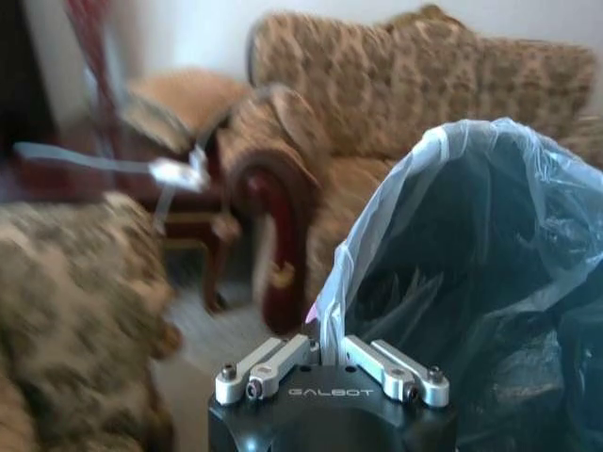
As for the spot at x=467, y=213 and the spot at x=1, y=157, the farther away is the spot at x=1, y=157.
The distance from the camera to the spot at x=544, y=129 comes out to 1.82 metres.
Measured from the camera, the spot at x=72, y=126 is 1.53 metres away.
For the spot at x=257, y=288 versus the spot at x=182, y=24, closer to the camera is the spot at x=257, y=288.
